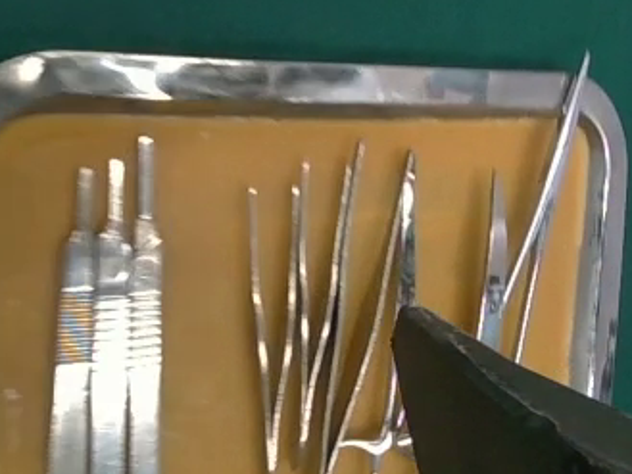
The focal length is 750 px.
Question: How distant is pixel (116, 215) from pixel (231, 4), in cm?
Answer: roughly 7.1cm

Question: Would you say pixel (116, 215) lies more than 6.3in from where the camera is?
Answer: yep

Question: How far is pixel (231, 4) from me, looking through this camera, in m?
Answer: roughly 0.217m

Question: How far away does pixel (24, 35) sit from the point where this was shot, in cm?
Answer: roughly 18.8cm

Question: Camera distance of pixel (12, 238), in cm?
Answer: roughly 19.3cm

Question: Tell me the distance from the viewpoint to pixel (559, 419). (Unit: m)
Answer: roughly 0.093m

